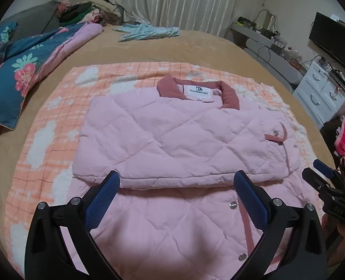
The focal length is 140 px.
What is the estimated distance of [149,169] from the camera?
0.587 ft

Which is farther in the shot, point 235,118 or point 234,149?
point 235,118

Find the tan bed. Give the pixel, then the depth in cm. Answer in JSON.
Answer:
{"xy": [198, 46], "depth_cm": 74.9}

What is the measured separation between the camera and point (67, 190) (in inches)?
7.56

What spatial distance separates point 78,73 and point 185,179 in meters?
0.542

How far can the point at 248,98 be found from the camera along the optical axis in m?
0.438

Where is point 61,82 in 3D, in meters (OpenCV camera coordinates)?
(-0.433, -0.217, 0.376)

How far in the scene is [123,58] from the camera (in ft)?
1.695

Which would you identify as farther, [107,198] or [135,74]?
[135,74]

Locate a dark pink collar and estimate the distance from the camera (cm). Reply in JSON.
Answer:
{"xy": [230, 95], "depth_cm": 37.1}

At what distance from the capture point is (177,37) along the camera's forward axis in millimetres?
843

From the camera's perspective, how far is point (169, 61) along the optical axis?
0.528 meters

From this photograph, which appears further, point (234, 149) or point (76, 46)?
point (76, 46)

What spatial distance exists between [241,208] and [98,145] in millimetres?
256

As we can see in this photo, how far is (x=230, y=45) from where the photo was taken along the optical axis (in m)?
1.024

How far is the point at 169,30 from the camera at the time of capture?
0.811m

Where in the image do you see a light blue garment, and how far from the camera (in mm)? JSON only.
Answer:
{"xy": [149, 32], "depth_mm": 737}

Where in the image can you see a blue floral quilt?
(29, 65)

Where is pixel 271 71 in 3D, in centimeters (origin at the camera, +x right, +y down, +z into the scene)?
(124.4, -85.4, 126.1)

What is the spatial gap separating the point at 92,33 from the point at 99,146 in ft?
3.691

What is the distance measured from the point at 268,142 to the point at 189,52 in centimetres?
63.5

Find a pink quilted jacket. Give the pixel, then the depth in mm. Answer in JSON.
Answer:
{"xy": [167, 139], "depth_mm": 207}
